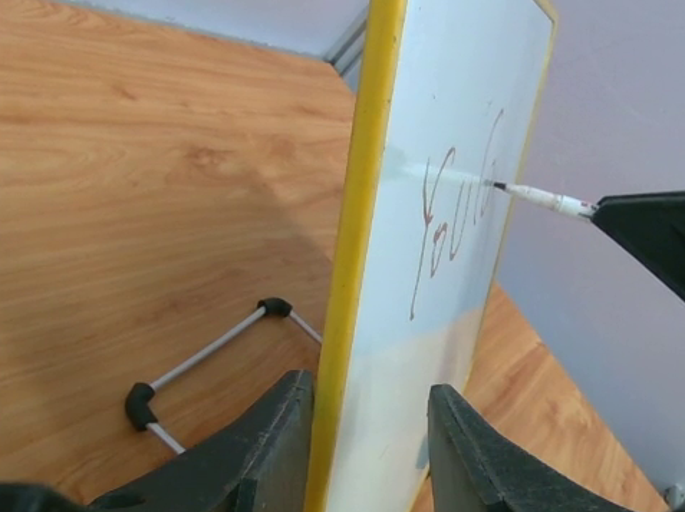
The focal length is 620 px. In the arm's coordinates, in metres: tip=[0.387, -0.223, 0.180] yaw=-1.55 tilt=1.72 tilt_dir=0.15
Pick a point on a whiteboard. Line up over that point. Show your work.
Whiteboard: pixel (461, 29)
Going straight down, the gripper lands at: (349, 406)
Gap right in the picture ~ -0.024 m, ignoring height (the point only appears right of the landing spot because of the viewpoint)
Gap up in the picture ~ 0.070 m
Picture right, in the arm's axes = (cos(yaw), sin(yaw)) = (cos(-1.55), sin(-1.55)) = (0.021, -1.000)
Picture up, in the arm's axes = (-sin(yaw), cos(yaw)) = (1.000, 0.021)
Move = gap right * picture right + gap up * picture up = -0.024 * (0.021, -1.000) + 0.070 * (1.000, 0.021) = (0.069, 0.025) m
New position = tip + move = (0.387, -0.223) + (0.069, 0.025) = (0.456, -0.198) m
Distance to move = sqrt(0.069**2 + 0.025**2) = 0.073 m
Lined up before moving (within 0.02 m)? 0.073 >= 0.02, so no
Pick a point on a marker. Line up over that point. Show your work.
Marker: pixel (566, 205)
Going straight down, the gripper lands at: (349, 406)
Gap right in the picture ~ 0.103 m
Gap up in the picture ~ 0.174 m
Picture right, in the arm's axes = (cos(yaw), sin(yaw)) = (cos(-1.55), sin(-1.55)) = (0.021, -1.000)
Picture up, in the arm's axes = (-sin(yaw), cos(yaw)) = (1.000, 0.021)
Move = gap right * picture right + gap up * picture up = 0.103 * (0.021, -1.000) + 0.174 * (1.000, 0.021) = (0.176, -0.099) m
New position = tip + move = (0.387, -0.223) + (0.176, -0.099) = (0.563, -0.322) m
Distance to move = sqrt(0.176**2 + (-0.099)**2) = 0.202 m
Lined up before moving (within 0.02 m)? 0.202 >= 0.02, so no
